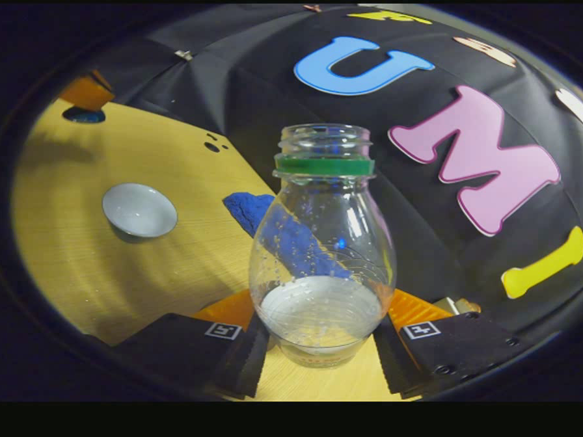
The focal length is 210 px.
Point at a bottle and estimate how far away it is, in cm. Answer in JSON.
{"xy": [323, 249], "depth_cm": 7.8}
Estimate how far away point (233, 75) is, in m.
0.522
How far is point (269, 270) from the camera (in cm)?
8.4
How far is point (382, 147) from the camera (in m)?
0.474
